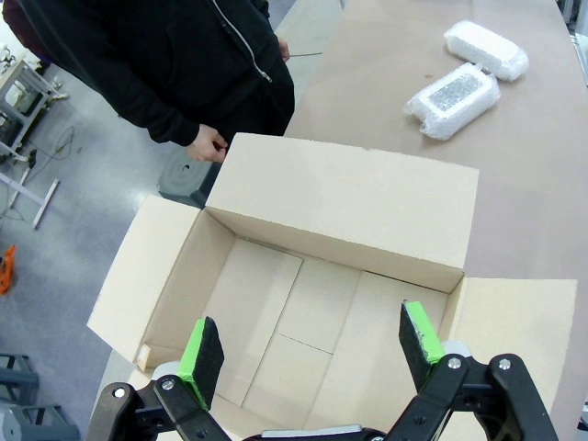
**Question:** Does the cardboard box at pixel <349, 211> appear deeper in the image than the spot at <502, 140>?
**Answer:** no

